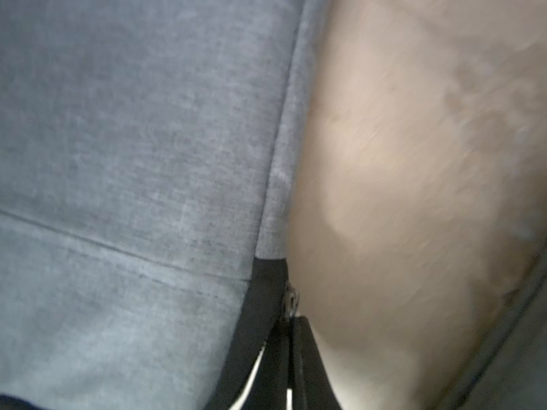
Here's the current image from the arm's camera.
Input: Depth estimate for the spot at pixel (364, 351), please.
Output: 10.6cm.
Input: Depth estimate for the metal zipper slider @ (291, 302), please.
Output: 10.2cm.
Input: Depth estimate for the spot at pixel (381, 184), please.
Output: 10.5cm.
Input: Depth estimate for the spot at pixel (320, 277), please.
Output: 11.0cm.
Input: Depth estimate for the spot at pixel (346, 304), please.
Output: 10.8cm.
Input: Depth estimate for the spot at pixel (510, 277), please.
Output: 9.3cm.
